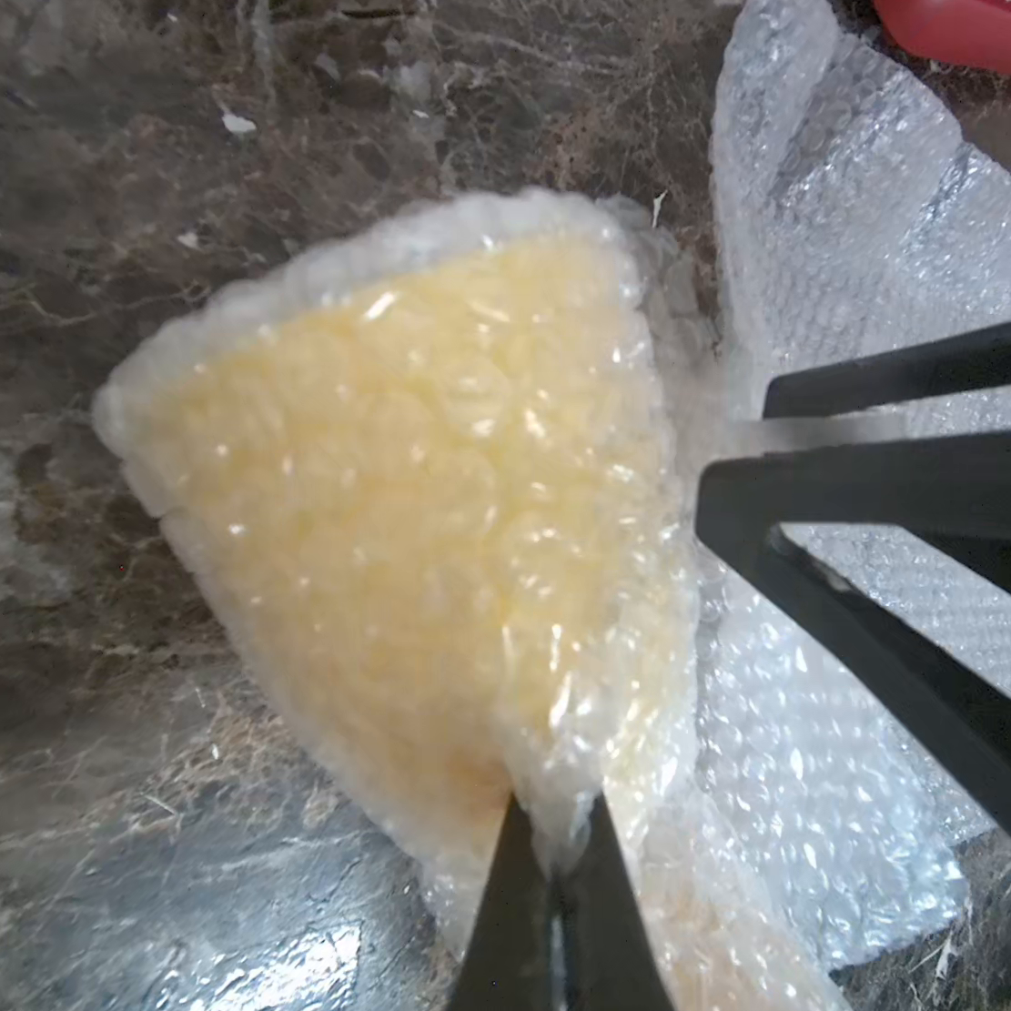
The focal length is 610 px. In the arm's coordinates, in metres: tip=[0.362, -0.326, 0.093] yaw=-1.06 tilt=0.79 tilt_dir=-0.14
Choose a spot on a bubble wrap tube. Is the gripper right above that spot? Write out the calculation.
Bubble wrap tube: pixel (884, 241)
Where the gripper would land: (395, 713)
Gap right in the picture ≈ 0.200 m
Gap up in the picture ≈ 0.164 m
Picture right, in the arm's axes = (cos(yaw), sin(yaw)) = (cos(-1.06), sin(-1.06)) = (0.489, -0.872)
Picture up, in the arm's axes = (-sin(yaw), cos(yaw)) = (0.872, 0.489)
Move = gap right · picture right + gap up · picture up = 0.200 · (0.489, -0.872) + 0.164 · (0.872, 0.489) = (0.241, -0.094) m
Goal = tip + move = (0.362, -0.326) + (0.241, -0.094) = (0.603, -0.420) m
Length of the move = √(0.241² + (-0.094)²) = 0.259 m
Lined up (within 0.02 m)? 0.259 ≥ 0.02, so no
